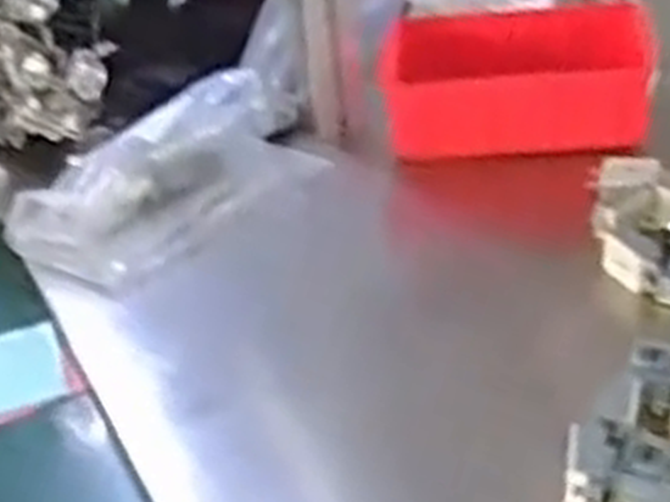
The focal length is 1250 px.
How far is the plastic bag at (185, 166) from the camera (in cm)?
90.1
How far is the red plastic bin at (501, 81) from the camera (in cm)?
93.4
